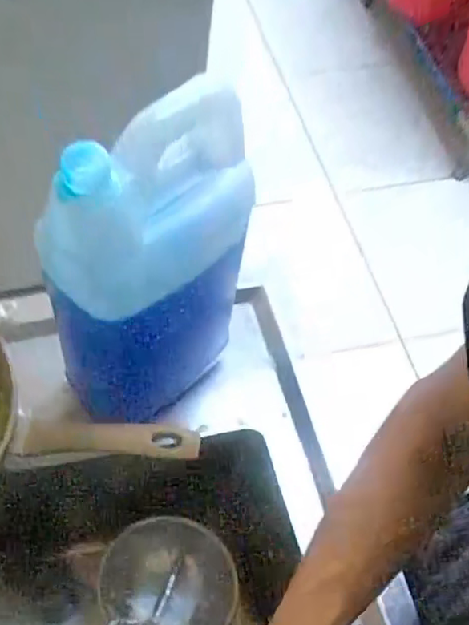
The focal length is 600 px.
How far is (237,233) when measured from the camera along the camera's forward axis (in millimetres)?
576

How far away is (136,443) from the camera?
0.55m

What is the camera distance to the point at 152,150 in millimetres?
494

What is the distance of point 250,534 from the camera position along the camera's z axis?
70.1 centimetres

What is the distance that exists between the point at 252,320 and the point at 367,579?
0.45m

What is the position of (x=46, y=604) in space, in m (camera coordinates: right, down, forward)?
(-0.273, 0.423, 0.770)

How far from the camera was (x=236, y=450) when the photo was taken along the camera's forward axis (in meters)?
0.67

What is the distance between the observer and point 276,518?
2.267 ft

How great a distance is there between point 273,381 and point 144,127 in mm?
424

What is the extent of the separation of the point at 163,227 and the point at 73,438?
0.701 feet

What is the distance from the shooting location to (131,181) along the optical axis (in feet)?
1.61

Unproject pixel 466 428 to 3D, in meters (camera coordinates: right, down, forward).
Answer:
(0.140, 0.075, 0.378)

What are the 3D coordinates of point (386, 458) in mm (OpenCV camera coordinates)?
(102, 103, 409)

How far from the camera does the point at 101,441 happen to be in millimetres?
548

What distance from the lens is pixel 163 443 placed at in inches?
21.74
